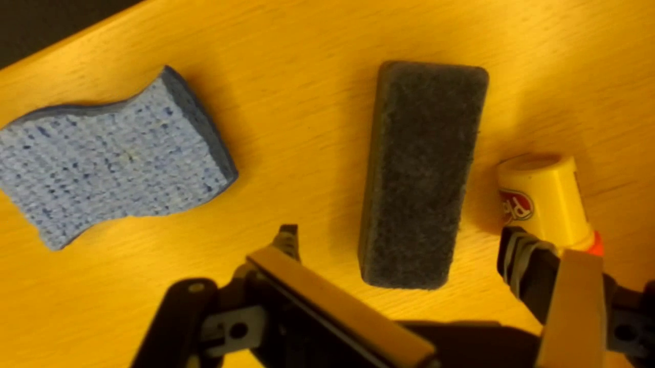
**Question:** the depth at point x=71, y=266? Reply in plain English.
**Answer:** Point x=71, y=266 lies at roughly 23.7 cm from the camera.

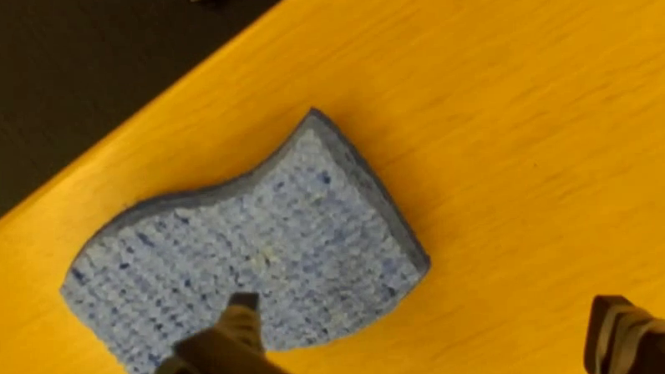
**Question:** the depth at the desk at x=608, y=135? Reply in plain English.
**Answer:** The desk at x=608, y=135 lies at roughly 20.4 cm from the camera.

